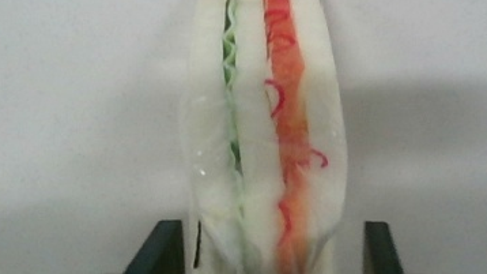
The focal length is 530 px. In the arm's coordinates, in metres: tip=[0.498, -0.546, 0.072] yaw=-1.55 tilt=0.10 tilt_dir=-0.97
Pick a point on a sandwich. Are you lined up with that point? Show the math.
Sandwich: at (264, 177)
Where the gripper would land: (276, 244)
Offset right in the picture ≈ -0.004 m
Offset up in the picture ≈ 0.023 m
Picture right, in the arm's axes = (cos(yaw), sin(yaw)) = (cos(-1.55), sin(-1.55)) = (0.021, -1.000)
Picture up, in the arm's axes = (-sin(yaw), cos(yaw)) = (1.000, 0.021)
Move = offset right * picture right + offset up * picture up = -0.004 * (0.021, -1.000) + 0.023 * (1.000, 0.021) = (0.023, 0.004) m
New position = tip + move = (0.498, -0.546) + (0.023, 0.004) = (0.521, -0.542) m
Distance to move = sqrt(0.023^2 + 0.004^2) = 0.023 m
Lined up (within 0.02 m)? 0.023 >= 0.02, so no
